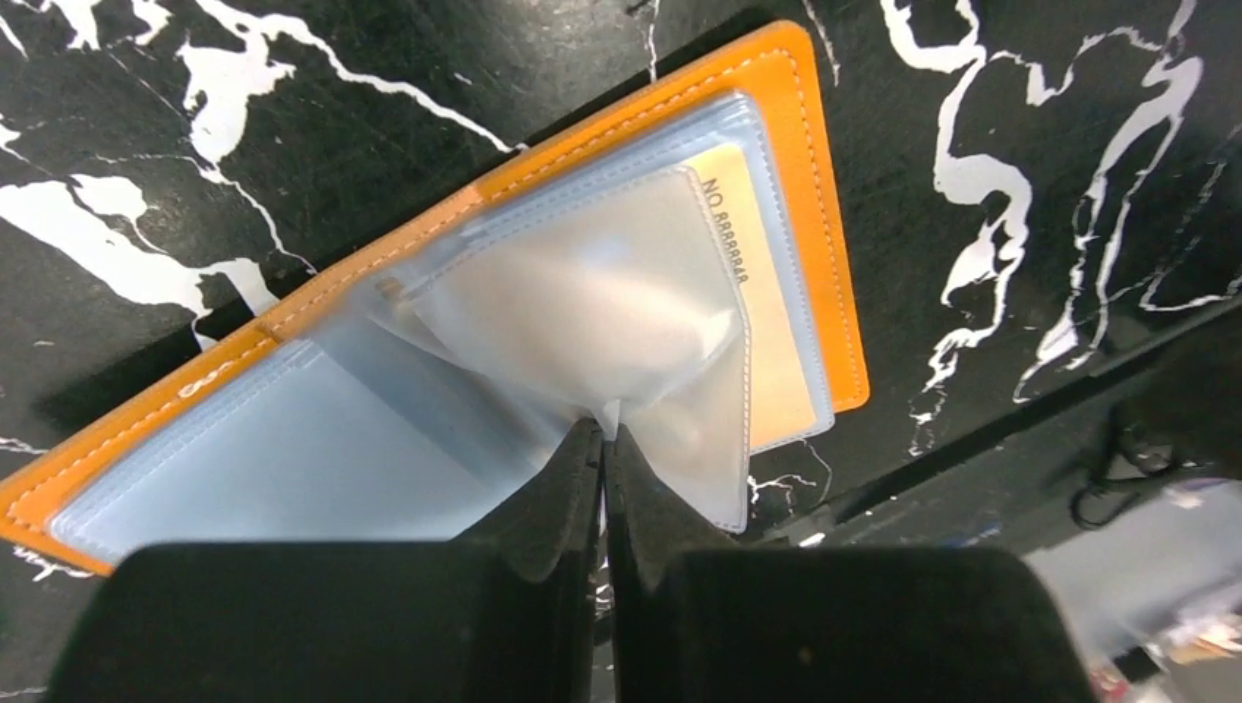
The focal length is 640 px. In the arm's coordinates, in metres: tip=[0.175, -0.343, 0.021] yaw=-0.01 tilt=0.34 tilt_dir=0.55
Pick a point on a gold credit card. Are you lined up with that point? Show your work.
Gold credit card: pixel (775, 344)
Spot straight below the gripper: (594, 419)
Offset right in the picture: about 0.038 m
Offset up in the picture: about 0.022 m
Picture right, in the arm's axes = (cos(yaw), sin(yaw)) = (cos(-0.01), sin(-0.01)) = (1.000, -0.010)
Picture up, in the arm's axes = (-sin(yaw), cos(yaw)) = (0.010, 1.000)
Move = offset right * picture right + offset up * picture up = 0.038 * (1.000, -0.010) + 0.022 * (0.010, 1.000) = (0.038, 0.022) m
New position = tip + move = (0.175, -0.343) + (0.038, 0.022) = (0.213, -0.321) m
Length of the move = sqrt(0.038^2 + 0.022^2) = 0.044 m
Lined up (within 0.02 m)? 0.044 >= 0.02, so no
